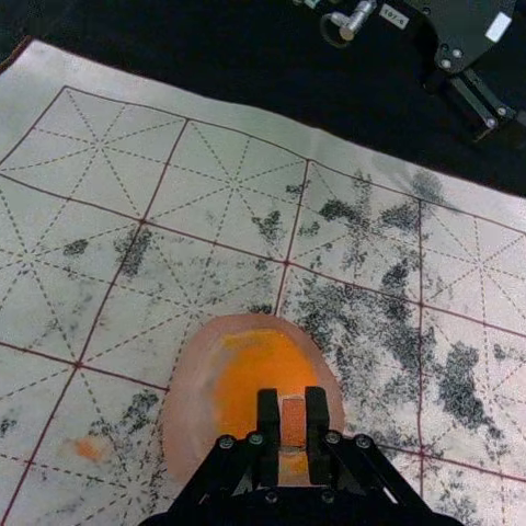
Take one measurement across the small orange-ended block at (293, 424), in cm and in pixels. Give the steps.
Actual span ≈ 1.6 cm
Endpoints: (293, 398), (293, 446)
Span in pixels = 446 - 398 = 48 px
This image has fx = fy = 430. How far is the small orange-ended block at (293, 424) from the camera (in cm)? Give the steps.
Distance = focal length × actual span / span in pixels = 430 × 1.6 / 48 = 14.3 cm
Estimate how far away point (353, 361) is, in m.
0.265
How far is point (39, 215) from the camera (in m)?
0.265
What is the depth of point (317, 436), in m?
0.147
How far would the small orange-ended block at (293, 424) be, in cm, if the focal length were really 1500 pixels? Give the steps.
Distance = focal length × actual span / span in pixels = 1500 × 1.6 / 48 = 50.0 cm
